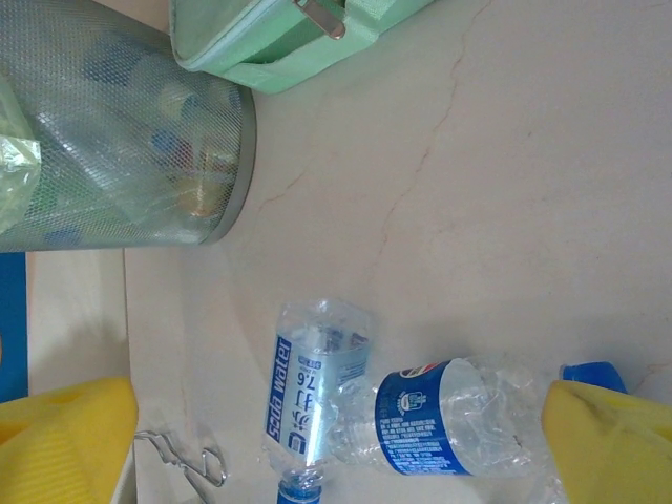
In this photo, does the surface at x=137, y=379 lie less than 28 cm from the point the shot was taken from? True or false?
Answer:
false
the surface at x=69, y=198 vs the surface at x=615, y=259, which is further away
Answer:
surface at x=69, y=198
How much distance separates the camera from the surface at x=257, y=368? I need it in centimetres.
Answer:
40
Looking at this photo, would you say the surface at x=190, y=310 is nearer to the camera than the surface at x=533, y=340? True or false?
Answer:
false
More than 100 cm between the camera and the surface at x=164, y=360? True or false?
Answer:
false
